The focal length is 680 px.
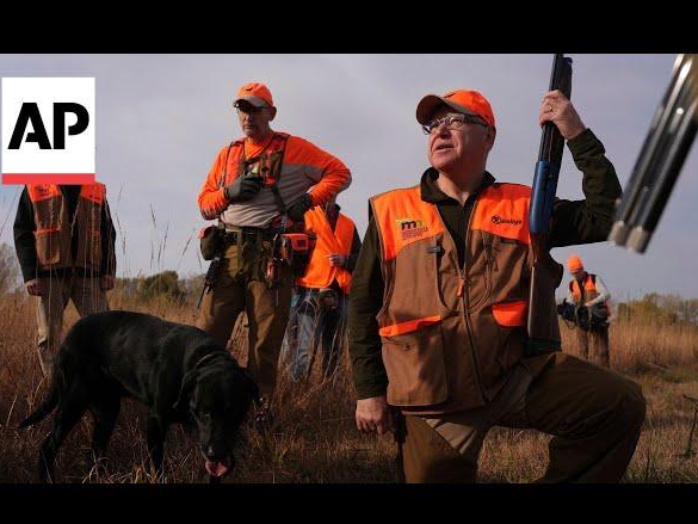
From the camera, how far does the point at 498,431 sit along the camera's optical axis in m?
5.13

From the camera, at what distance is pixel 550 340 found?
8.86ft

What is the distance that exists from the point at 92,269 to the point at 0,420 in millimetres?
1459

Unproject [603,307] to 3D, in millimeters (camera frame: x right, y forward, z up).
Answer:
(3958, 10528, -706)

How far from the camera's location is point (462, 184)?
2.90 metres

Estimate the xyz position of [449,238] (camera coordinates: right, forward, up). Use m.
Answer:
(0.40, 2.73, 0.10)

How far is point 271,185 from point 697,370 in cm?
1051

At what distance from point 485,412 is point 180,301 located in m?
3.74

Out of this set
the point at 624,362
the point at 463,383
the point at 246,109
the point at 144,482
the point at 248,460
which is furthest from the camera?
the point at 624,362

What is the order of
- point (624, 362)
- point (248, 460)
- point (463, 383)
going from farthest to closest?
point (624, 362) → point (248, 460) → point (463, 383)

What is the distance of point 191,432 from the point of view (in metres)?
4.19

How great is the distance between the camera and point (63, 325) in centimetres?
540

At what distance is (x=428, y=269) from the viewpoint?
2.70 meters

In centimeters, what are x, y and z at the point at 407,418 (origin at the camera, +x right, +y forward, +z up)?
(24, 278, -64)

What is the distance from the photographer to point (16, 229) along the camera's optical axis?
208 inches

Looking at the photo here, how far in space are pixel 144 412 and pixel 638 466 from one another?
3.14 metres

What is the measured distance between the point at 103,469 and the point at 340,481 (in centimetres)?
137

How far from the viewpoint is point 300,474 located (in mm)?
4059

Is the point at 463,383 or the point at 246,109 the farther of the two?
the point at 246,109

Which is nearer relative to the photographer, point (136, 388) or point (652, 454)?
point (136, 388)

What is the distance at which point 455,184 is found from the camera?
9.52 feet

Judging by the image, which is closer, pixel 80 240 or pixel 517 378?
pixel 517 378

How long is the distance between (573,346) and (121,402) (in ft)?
28.5
